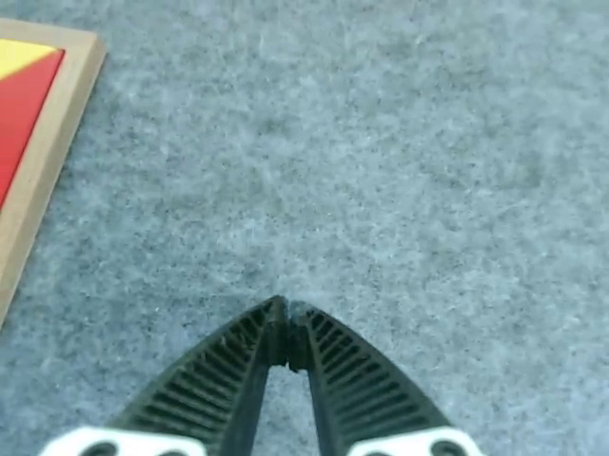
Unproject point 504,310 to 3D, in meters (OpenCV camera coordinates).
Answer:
(0.064, 0.028, 0.146)

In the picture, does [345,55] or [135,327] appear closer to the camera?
[135,327]

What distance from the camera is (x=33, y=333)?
5.75 inches

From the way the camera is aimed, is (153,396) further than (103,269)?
No

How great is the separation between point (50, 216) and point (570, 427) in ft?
0.626

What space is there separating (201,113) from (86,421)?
0.115 meters

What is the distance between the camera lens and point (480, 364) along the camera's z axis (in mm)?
141

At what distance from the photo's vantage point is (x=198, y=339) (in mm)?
144

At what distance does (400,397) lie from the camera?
8.9 cm

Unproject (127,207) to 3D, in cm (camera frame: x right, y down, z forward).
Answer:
(-6.8, -0.8, 15.8)

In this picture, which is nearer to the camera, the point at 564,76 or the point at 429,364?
the point at 429,364

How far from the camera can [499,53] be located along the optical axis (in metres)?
0.172

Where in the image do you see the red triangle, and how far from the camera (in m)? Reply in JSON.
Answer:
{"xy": [24, 105], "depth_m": 0.160}

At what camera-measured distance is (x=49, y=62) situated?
0.165m

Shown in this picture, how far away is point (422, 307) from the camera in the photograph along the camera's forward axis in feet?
0.481

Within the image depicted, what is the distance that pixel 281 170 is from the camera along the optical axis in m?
0.160

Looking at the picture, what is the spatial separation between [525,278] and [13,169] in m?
0.184

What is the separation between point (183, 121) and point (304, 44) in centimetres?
5.8
